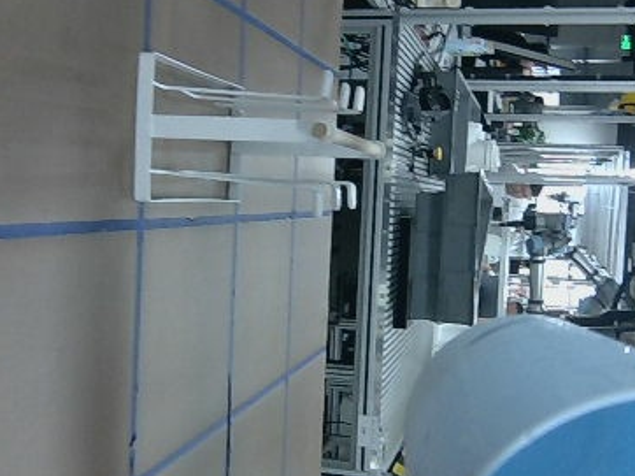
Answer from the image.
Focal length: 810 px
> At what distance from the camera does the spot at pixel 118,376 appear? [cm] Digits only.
71.2
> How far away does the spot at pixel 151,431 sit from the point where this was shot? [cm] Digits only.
78.3
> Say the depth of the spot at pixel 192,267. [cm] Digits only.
85.0
